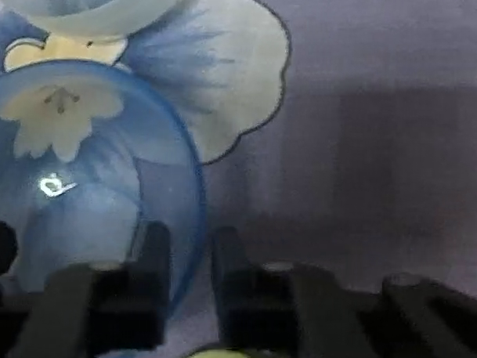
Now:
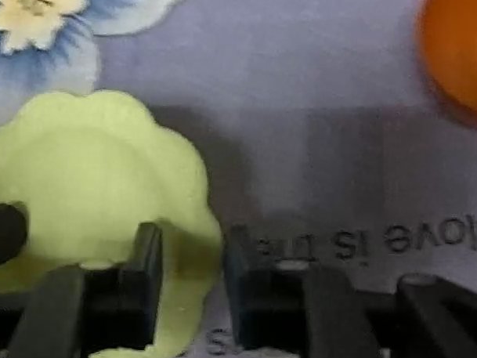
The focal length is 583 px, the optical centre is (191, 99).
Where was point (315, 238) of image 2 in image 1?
out of view
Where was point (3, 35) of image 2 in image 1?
[15, 129]
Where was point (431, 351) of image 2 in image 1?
on the gripper
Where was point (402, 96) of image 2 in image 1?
out of view
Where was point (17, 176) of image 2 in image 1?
out of view
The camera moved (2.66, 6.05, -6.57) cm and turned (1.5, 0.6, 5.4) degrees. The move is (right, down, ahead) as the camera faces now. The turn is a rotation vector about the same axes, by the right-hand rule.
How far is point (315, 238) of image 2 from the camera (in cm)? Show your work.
In image 1: out of view, so can't triangulate
Depth by eye: about 20.5 cm
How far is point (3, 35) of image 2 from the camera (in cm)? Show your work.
In image 1: (15, 129)
Lens distortion: too large to triangulate
Depth by eye: about 30.2 cm
